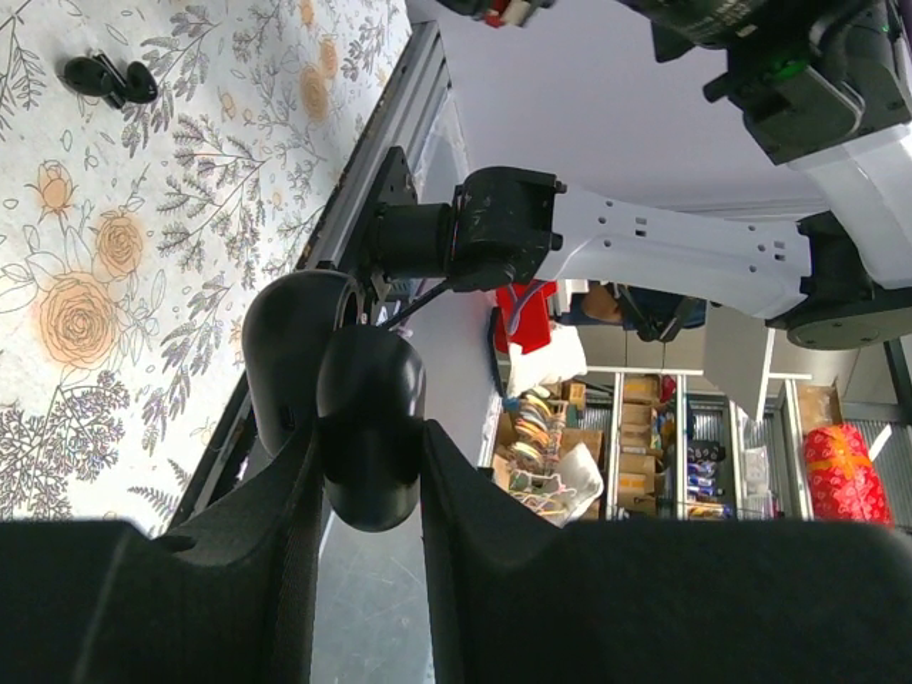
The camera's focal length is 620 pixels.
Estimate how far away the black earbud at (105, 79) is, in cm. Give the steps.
Physical span ~ 4.1 cm
Endpoints: (62, 70), (157, 91)
Span in the image = sqrt((157 - 62)**2 + (91 - 70)**2) = 97 px
Depth = focal length * physical span / span in the image = 620 * 4.1 / 97 = 26.2 cm
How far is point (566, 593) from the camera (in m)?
0.044
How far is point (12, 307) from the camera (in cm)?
23.2
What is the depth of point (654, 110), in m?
0.703
